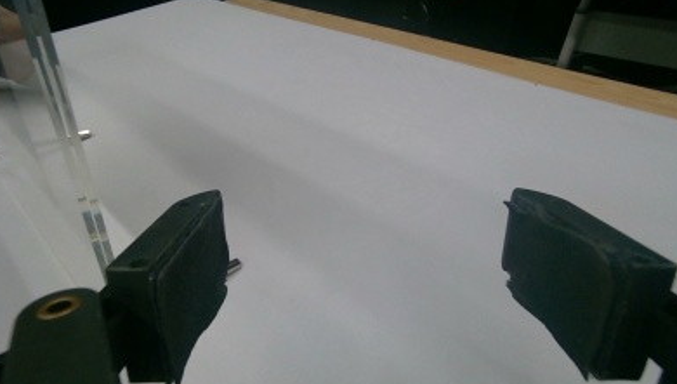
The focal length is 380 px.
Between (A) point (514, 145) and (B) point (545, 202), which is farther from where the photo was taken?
(A) point (514, 145)

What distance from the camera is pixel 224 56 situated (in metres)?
0.446

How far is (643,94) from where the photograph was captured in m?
0.389

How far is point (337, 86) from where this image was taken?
380 millimetres

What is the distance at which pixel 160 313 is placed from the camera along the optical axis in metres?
0.062

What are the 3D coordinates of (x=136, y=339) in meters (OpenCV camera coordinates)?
(-0.034, 0.025, 0.063)

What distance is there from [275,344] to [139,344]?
0.127 meters

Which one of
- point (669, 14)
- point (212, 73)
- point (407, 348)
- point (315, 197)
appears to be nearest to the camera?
point (407, 348)

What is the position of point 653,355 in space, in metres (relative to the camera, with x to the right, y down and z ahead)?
(0.053, 0.027, 0.064)

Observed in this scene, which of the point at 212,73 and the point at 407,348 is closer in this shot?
the point at 407,348

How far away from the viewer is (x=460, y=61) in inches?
18.12

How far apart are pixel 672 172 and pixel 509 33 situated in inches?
61.51

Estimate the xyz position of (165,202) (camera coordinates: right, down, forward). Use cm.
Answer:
(-11.9, 0.7, 25.7)

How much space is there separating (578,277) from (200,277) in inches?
2.89

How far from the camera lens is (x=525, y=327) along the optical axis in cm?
18.6

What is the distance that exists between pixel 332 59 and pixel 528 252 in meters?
0.386

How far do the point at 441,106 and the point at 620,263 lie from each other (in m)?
0.299

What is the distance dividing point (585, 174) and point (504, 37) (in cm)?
158.3

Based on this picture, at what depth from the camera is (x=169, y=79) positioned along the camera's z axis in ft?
1.322

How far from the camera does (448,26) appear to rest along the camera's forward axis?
185.1 centimetres

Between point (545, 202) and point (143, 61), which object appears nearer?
point (545, 202)

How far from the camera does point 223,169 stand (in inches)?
11.13

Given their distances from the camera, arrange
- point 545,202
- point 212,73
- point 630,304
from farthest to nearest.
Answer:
point 212,73 → point 545,202 → point 630,304
